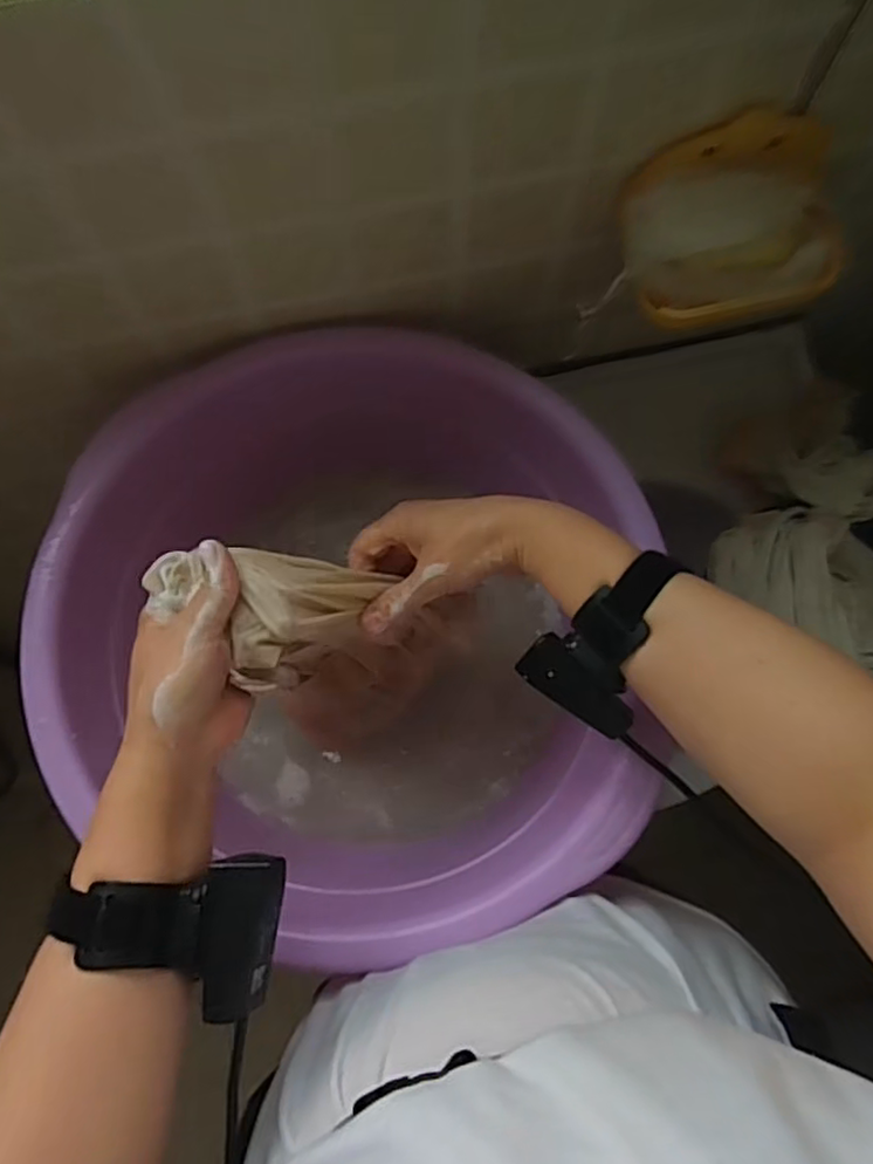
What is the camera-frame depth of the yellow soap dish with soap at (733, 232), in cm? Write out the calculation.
Edge pixels: (620, 233), (842, 233)
True size across the view ~ 14.5 cm
Size in the image = 842 - 620 = 222 px
Focal length ~ 720 px
Depth = focal length * true size / size in the image = 720 * 14.5 / 222 = 47.0 cm
